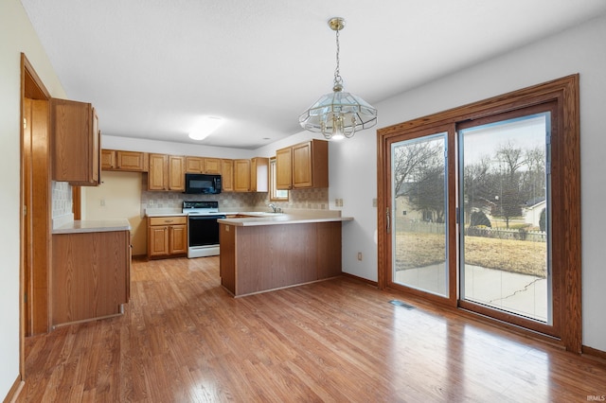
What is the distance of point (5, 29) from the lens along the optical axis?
1.61m

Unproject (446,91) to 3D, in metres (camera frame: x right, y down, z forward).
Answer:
(1.45, -1.12, 3.02)

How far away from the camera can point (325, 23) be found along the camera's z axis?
211cm

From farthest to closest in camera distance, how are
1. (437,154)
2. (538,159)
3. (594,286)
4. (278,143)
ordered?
(278,143), (437,154), (538,159), (594,286)

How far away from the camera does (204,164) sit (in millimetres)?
6270

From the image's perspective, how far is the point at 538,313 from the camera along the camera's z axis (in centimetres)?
246

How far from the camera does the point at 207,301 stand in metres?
3.31

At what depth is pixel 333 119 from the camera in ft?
6.63

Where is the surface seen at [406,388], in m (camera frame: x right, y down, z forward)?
(0.61, 1.10, 1.75)

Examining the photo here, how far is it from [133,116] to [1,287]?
3.40m

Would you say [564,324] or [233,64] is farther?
[233,64]

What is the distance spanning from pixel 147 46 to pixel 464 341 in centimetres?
347

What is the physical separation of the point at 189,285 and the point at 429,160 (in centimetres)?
335

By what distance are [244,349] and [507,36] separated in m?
3.09

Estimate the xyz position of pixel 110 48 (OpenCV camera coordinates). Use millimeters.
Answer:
(-1588, -1260, 2457)

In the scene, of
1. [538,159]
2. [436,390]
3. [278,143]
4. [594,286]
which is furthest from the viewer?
[278,143]

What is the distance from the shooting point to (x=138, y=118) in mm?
4465

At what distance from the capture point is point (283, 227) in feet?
12.6

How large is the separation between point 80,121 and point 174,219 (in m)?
3.21

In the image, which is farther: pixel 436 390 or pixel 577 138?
pixel 577 138

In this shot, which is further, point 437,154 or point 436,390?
point 437,154

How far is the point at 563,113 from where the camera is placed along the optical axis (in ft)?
7.27

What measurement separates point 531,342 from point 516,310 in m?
0.33
